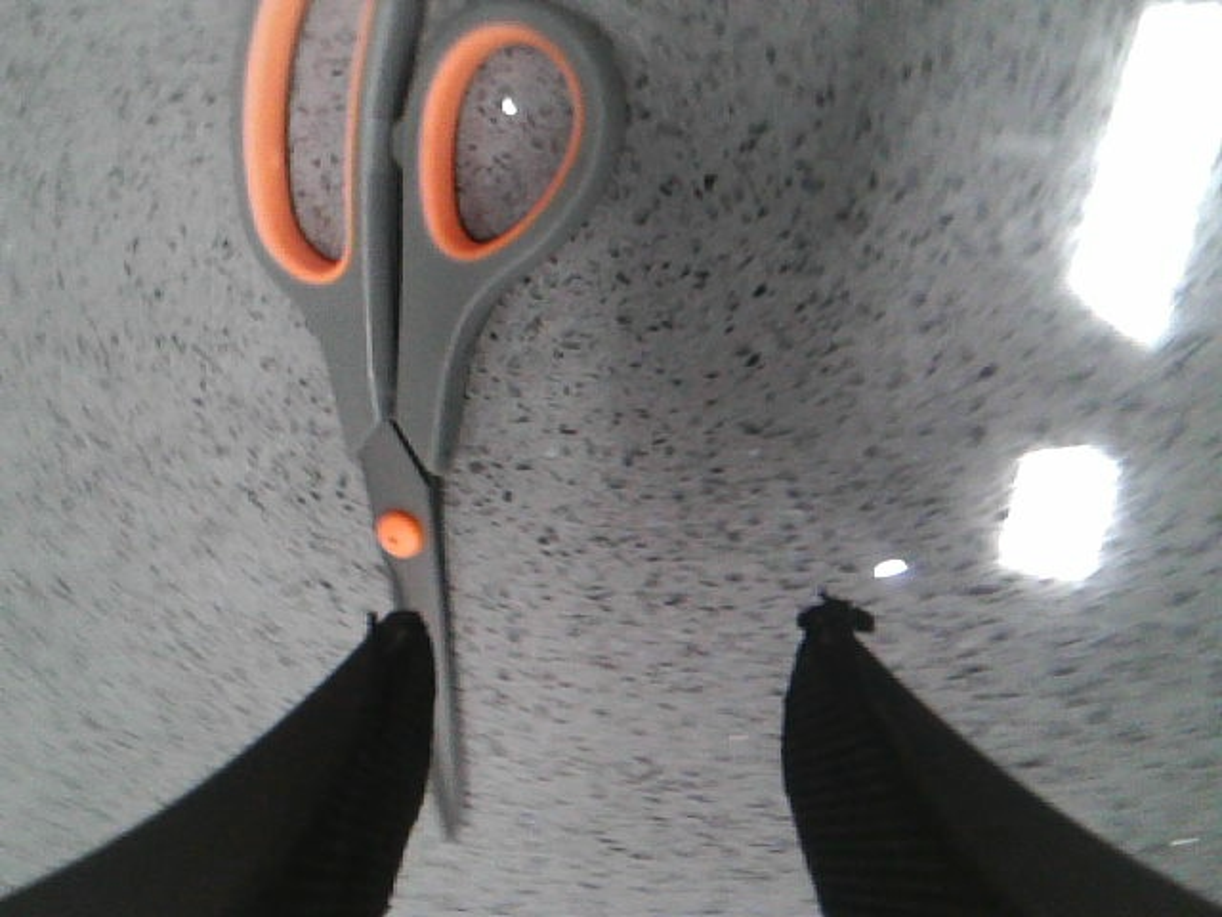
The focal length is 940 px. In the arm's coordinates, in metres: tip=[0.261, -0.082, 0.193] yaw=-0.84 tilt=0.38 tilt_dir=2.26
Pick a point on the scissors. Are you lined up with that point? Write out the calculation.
Scissors: pixel (396, 306)
Spot straight below the gripper: (746, 475)
Offset right in the image: about -0.072 m
Offset up in the image: about 0.026 m
Image right, in the arm's axes = (cos(yaw), sin(yaw)) = (cos(-0.84), sin(-0.84)) = (0.667, -0.745)
Image up, in the arm's axes = (-sin(yaw), cos(yaw)) = (0.745, 0.667)
Move = offset right * image right + offset up * image up = -0.072 * (0.667, -0.745) + 0.026 * (0.745, 0.667) = (-0.029, 0.071) m
New position = tip + move = (0.261, -0.082) + (-0.029, 0.071) = (0.232, -0.011) m
Distance to move = sqrt((-0.029)^2 + 0.071^2) = 0.077 m
Lined up (within 0.02 m)? 0.077 >= 0.02, so no
